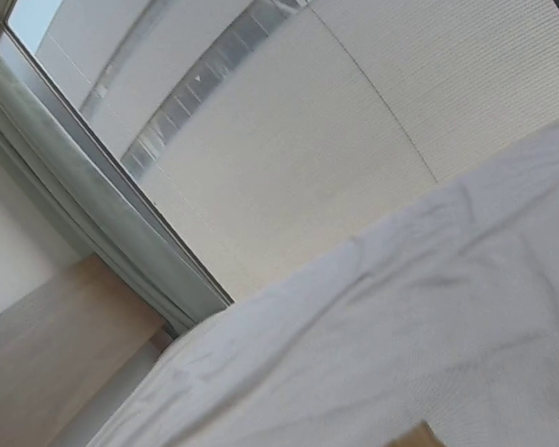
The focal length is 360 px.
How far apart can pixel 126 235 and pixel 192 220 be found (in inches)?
9.44

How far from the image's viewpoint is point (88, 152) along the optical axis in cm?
125.9

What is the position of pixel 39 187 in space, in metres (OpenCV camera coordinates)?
(-0.891, -0.182, 1.242)

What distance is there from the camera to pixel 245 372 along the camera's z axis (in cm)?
52.5

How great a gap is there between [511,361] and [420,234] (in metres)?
0.381

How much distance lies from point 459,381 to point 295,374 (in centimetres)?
22.3

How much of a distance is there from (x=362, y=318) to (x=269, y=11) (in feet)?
3.130

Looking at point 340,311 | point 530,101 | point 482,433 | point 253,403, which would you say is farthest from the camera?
point 530,101

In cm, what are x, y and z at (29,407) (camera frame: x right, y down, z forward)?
(-72.2, 46.4, 79.2)

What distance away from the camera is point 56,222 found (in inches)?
51.03

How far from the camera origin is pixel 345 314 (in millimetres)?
468

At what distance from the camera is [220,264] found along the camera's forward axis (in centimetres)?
130.6

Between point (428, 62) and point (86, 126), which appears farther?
point (86, 126)

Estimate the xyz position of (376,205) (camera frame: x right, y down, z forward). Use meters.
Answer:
(0.282, -0.058, 1.056)

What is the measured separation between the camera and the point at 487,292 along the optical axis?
30.0 cm

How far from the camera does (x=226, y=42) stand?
1087 mm

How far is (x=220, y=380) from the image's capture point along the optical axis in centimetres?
56.2

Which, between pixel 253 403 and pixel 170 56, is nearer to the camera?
pixel 253 403

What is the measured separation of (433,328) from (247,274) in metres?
1.002

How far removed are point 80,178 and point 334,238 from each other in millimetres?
870

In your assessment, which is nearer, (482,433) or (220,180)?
(482,433)

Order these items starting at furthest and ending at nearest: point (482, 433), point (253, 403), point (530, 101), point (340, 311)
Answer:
1. point (530, 101)
2. point (340, 311)
3. point (253, 403)
4. point (482, 433)

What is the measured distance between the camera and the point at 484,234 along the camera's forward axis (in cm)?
41.6
